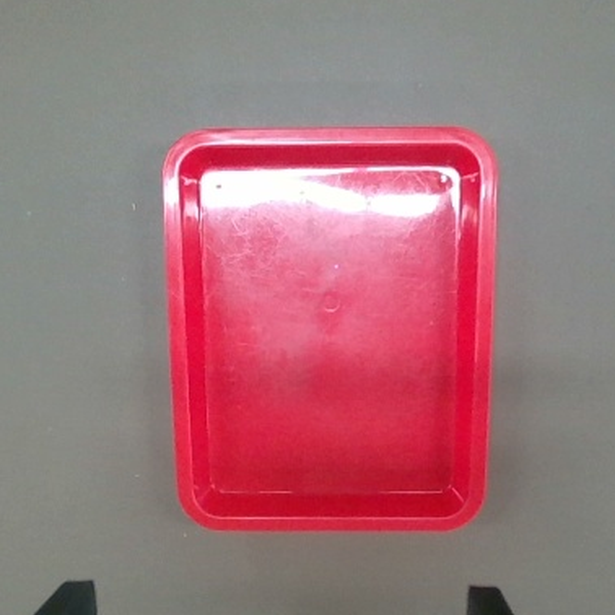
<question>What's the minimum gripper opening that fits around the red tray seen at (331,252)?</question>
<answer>26.0 cm</answer>
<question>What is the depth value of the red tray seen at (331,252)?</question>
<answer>53.1 cm</answer>
